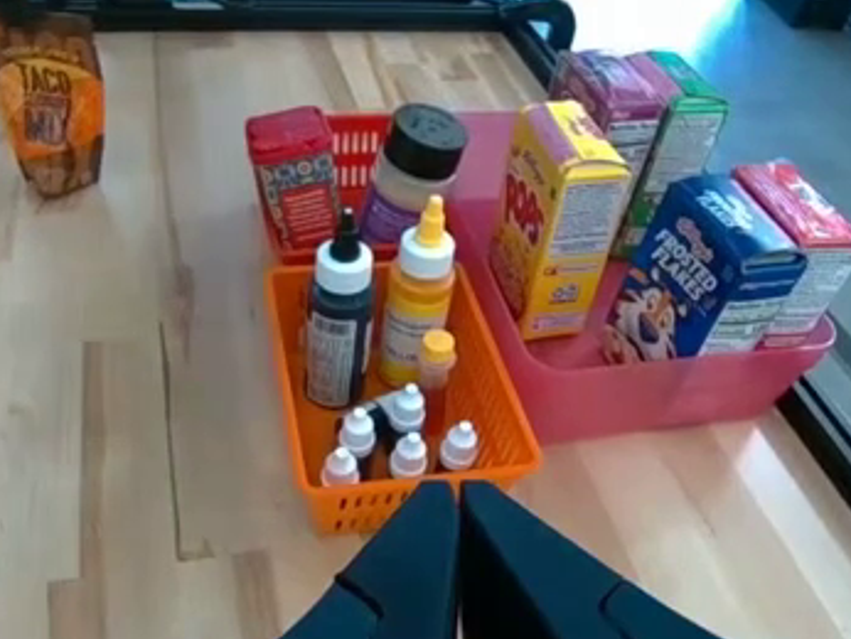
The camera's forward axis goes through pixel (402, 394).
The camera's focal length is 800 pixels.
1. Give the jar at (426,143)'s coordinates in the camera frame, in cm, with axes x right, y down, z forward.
1.7, -13.3, 43.4
